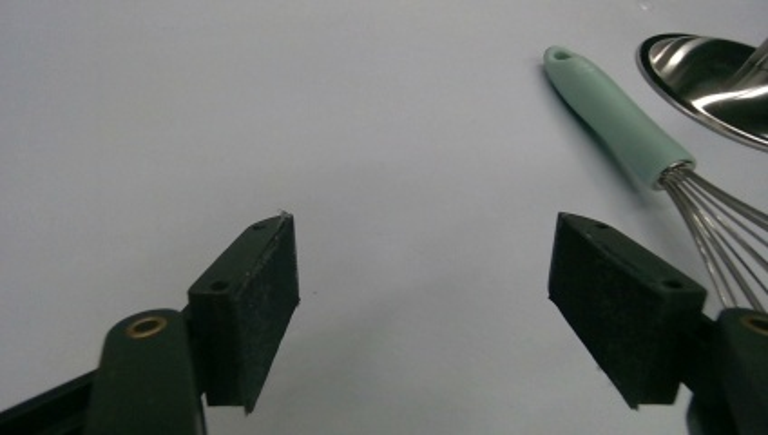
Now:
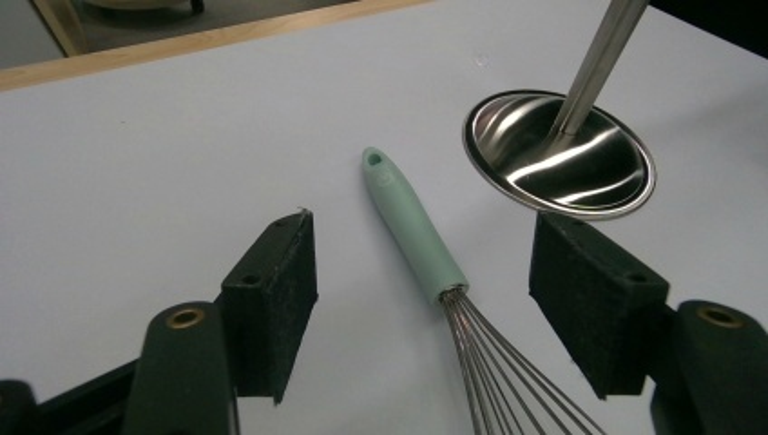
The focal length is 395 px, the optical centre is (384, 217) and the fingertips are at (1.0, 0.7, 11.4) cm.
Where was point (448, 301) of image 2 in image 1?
[671, 181]
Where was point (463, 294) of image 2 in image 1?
[689, 171]
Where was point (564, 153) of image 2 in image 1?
[761, 87]
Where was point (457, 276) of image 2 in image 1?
[679, 152]
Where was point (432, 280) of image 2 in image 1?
[650, 156]
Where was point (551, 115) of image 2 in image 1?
[740, 50]
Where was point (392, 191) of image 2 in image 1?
[589, 79]
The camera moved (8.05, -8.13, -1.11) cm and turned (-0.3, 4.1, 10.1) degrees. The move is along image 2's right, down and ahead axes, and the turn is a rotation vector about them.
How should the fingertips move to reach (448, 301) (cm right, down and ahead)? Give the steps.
Same point in image 1: (671, 181)
Lens distortion: small
Without the rotation = (671, 181) rotated by (0.3, -4.1, -10.1) degrees = (620, 136)
Shift in x = 620 − 448 = 172 px
Pixels from centre = 620 − 384 = 236 px
Depth = (focal length × move right − pixels from centre × move ahead) / shift = (395 × 8.05 − 236 × (-1.11)) / 172 = (3179.75 − (-261.96)) / 172 = 3441.71 / 172 = 20.0 cm
Right of the camera = (x − centre x) × depth / focal length = (448 − 384) × 20.0 / 395 = 3.2 cm
Down from the camera = (y − centre y) × depth / focal length = (301 − 217) × 20.0 / 395 = 4.3 cm
From the fingertips = (right, down, depth) − fingertips = (3.2, 4.3, 20.0) − (1.0, 0.7, 11.4) = (2.2, 3.6, 8.6) cm
Would the fingertips close on that exact spot? no
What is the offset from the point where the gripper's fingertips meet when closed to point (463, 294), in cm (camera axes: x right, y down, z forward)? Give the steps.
Same point in image 1: (689, 171)
Lens distortion: small
Without the rotation = (689, 171) rotated by (0.3, -4.1, -10.1) degrees = (634, 123)
Shift in x = 634 − 463 = 171 px
Pixels from centre = 634 − 384 = 250 px
Depth = (focal length × move right − pixels from centre × move ahead) / shift = (395 × 8.05 − 250 × (-1.11)) / 171 = (3179.75 − (-277.5)) / 171 = 3457.25 / 171 = 20.2 cm
Right of the camera = (x − centre x) × depth / focal length = (463 − 384) × 20.2 / 395 = 4.0 cm
Down from the camera = (y − centre y) × depth / focal length = (294 − 217) × 20.2 / 395 = 3.9 cm
From the fingertips = (right, down, depth) − fingertips = (4.0, 3.9, 20.2) − (1.0, 0.7, 11.4) = (3.0, 3.2, 8.8) cm
Would the fingertips close on that exact spot? no
